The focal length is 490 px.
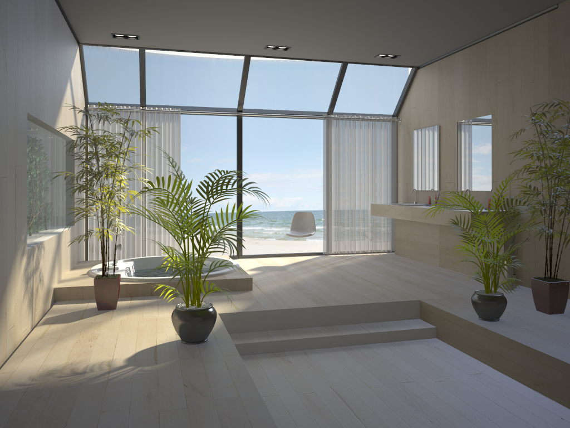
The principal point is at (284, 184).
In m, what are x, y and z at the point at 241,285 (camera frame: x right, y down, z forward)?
(-0.43, 1.00, 4.88)

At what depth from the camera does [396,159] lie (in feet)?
24.9

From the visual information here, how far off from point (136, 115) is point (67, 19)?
69.5 inches

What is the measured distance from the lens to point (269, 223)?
57.6 feet

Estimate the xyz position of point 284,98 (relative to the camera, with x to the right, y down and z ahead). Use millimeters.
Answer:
(-30, -3049, 17597)

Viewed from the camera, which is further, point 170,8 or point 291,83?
point 291,83

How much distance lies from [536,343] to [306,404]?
1587 millimetres

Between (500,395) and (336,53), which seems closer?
(500,395)

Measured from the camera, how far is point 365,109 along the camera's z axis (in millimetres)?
17599

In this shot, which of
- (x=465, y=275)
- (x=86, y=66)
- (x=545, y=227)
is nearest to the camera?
(x=545, y=227)

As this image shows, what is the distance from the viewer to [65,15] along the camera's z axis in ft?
16.2

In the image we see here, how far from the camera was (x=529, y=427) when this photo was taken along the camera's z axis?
2.66m

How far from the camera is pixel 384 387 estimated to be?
10.5ft

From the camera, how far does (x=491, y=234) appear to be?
3742 mm

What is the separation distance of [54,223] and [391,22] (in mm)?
3935

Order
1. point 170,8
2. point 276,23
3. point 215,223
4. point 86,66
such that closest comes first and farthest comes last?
point 170,8, point 276,23, point 86,66, point 215,223

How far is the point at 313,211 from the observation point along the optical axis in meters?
17.6

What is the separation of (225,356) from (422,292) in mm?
2497

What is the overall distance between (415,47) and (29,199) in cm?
462

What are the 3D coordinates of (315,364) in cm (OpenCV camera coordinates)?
(23, 131, 361)

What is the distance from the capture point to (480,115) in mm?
5769

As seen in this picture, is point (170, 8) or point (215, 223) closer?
point (170, 8)

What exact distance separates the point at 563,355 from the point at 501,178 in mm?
2739
